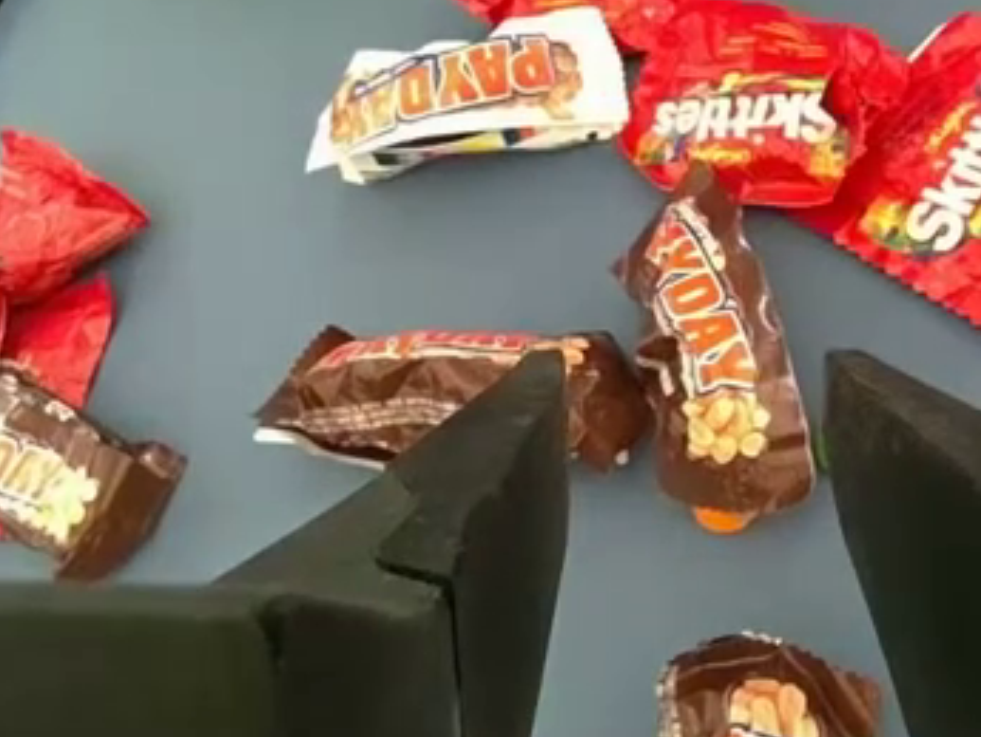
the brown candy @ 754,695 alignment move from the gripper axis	0.016 m right, then 0.077 m down
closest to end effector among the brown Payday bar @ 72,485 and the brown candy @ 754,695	The brown candy
